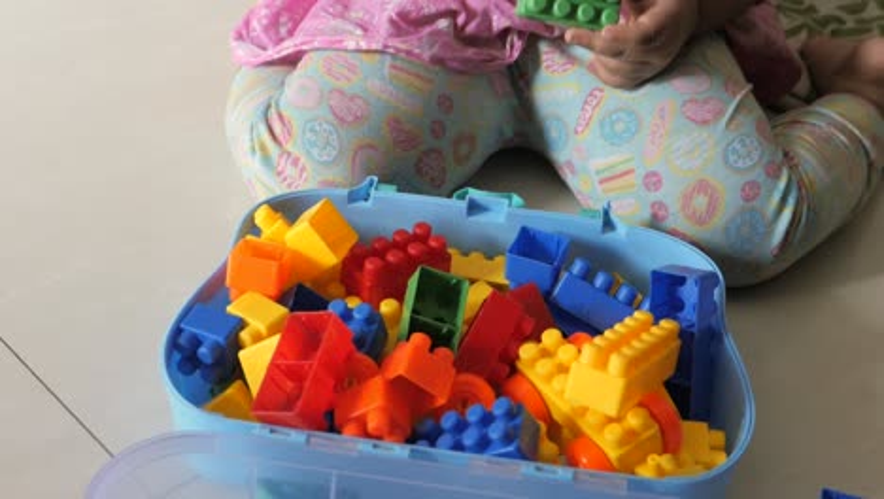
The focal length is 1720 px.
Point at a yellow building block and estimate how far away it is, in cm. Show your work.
Position in the image: (580, 418)
Edges: (522, 346), (645, 458)
Span in pixels = √((645 − 522)² + (458 − 346)²) = 166 px
True span ≈ 7.8 cm
Depth = focal length × true span ÷ span in pixels = 1720 × 7.8 ÷ 166 = 80.8 cm
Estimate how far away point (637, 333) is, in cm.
82.2
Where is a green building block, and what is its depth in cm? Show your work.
Position in the image: (435, 307)
Edges: (435, 269), (435, 346)
Span in pixels = 346 − 269 = 77 px
True span ≈ 3.9 cm
Depth = focal length × true span ÷ span in pixels = 1720 × 3.9 ÷ 77 = 87.1 cm
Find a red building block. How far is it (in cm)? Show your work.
Position in the image: (306, 371)
Edges: (280, 424), (333, 312)
Span in pixels = √((333 − 280)² + (424 − 312)²) = 124 px
True span ≈ 5.8 cm
Depth = focal length × true span ÷ span in pixels = 1720 × 5.8 ÷ 124 = 80.5 cm
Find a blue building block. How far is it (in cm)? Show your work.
Position in the image: (694, 333)
Edges: (682, 267), (699, 420)
Span in pixels = √((699 − 682)² + (420 − 267)²) = 154 px
True span ≈ 7.7 cm
Depth = focal length × true span ÷ span in pixels = 1720 × 7.7 ÷ 154 = 86.0 cm
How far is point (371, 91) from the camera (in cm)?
98.2
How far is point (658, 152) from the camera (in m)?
0.97
